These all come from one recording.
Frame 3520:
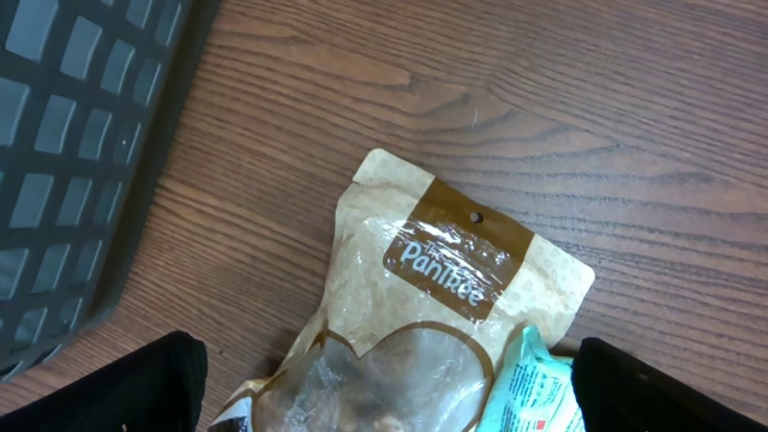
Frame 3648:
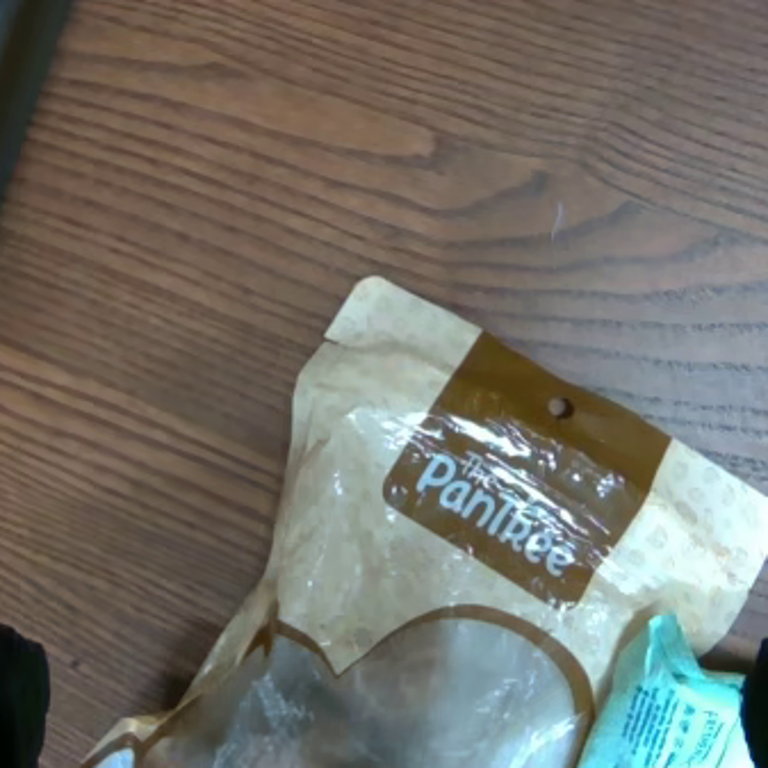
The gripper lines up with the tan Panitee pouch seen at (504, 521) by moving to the right.
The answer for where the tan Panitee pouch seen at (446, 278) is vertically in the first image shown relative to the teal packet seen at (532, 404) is up.
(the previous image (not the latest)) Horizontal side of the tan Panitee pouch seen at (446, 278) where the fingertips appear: left
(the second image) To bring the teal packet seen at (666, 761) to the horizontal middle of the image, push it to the left.
